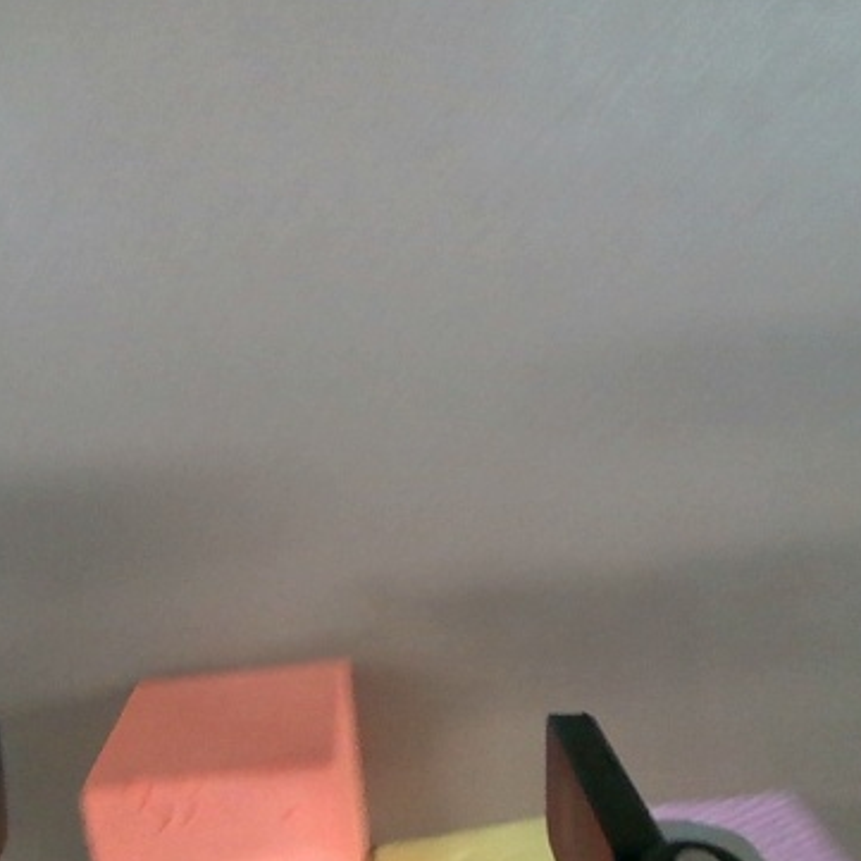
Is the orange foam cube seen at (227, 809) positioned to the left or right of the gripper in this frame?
Left
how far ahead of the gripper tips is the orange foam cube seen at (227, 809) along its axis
43 millimetres
